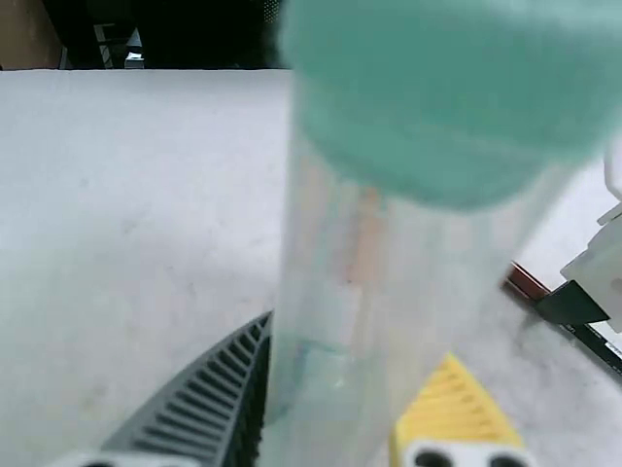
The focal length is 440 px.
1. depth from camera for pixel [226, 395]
From the viewpoint of this photo, pixel [226, 395] is 0.092 metres away.
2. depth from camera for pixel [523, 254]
From the viewpoint of this photo, pixel [523, 254] is 0.308 metres away.
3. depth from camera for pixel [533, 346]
From the viewpoint of this photo, pixel [533, 346] is 0.259 metres away.
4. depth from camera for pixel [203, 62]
From the viewpoint of this photo, pixel [203, 62] is 0.578 metres away.
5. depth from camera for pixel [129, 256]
From the viewpoint of this photo, pixel [129, 256] is 0.272 metres away.
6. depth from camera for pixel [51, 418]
From the viewpoint of this photo, pixel [51, 418] is 0.204 metres away.
